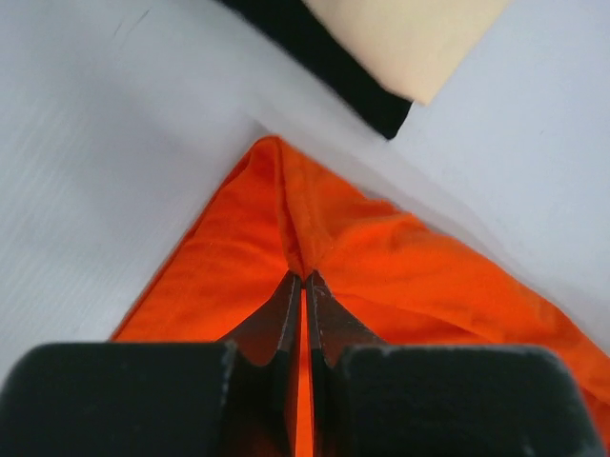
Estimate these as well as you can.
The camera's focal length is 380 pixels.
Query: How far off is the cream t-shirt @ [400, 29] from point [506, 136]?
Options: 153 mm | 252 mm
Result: 153 mm
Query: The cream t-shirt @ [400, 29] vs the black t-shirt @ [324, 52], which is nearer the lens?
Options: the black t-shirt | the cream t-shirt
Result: the cream t-shirt
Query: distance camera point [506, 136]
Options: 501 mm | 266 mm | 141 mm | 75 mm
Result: 266 mm
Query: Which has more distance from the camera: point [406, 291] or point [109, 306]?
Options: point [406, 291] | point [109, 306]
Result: point [406, 291]
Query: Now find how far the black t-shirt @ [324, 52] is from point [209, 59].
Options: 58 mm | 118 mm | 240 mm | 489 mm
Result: 58 mm
